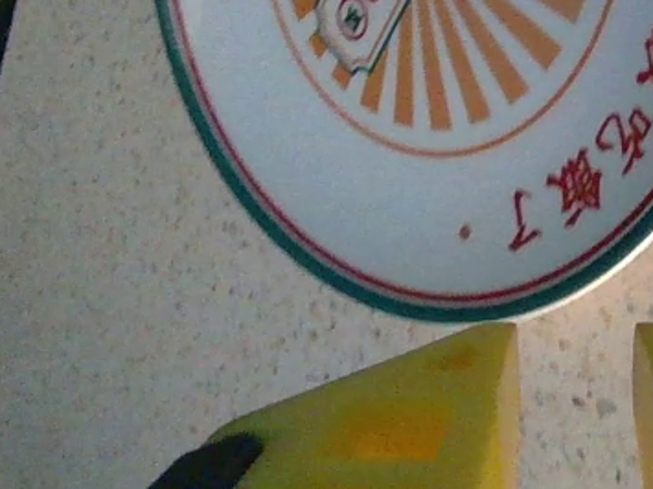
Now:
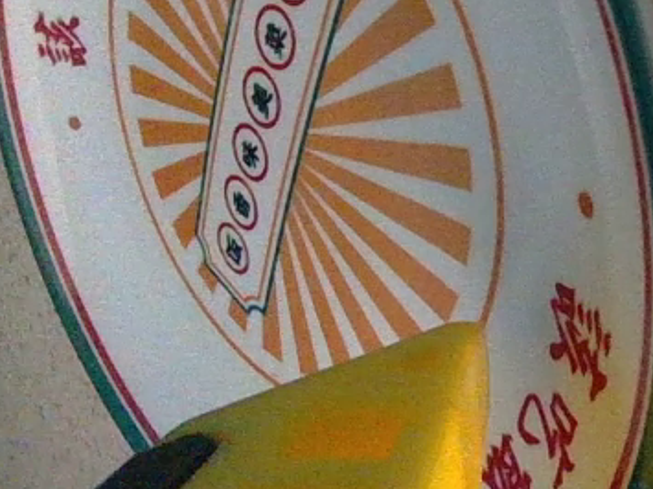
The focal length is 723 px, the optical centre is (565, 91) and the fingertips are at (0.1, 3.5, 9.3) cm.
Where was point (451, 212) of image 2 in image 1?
out of view
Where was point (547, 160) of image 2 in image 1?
out of view
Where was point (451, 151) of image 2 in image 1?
out of view
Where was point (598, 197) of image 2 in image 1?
out of view
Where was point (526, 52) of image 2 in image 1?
out of view
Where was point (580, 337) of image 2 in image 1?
out of view
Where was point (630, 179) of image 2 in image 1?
out of view
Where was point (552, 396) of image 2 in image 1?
[632, 110]
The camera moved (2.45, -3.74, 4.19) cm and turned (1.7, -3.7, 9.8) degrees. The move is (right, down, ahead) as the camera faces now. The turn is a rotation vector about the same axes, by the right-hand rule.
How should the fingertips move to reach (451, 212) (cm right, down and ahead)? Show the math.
Match in image 1: out of view, so can't triangulate
Depth by eye ≈ 10.9 cm
Right of the camera = (x - centre x) × depth / focal length = (451 - 565) × 10.9 / 723 = -1.7 cm
Down from the camera = (y - centre y) × depth / focal length = (212 - 91) × 10.9 / 723 = 1.8 cm
From the fingertips = (right, down, depth) - fingertips = (-1.7, 1.8, 10.9) - (0.1, 3.5, 9.3) = (-1.8, -1.7, 1.6) cm
Between the fingers? no
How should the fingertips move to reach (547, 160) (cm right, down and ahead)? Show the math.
Match in image 1: out of view, so can't triangulate
Depth by eye ≈ 9.3 cm
Right of the camera = (x - centre x) × depth / focal length = (547 - 565) × 9.3 / 723 = -0.2 cm
Down from the camera = (y - centre y) × depth / focal length = (160 - 91) × 9.3 / 723 = 0.9 cm
From the fingertips = (right, down, depth) - fingertips = (-0.2, 0.9, 9.3) - (0.1, 3.5, 9.3) = (-0.3, -2.6, 0.0) cm
Between the fingers? no
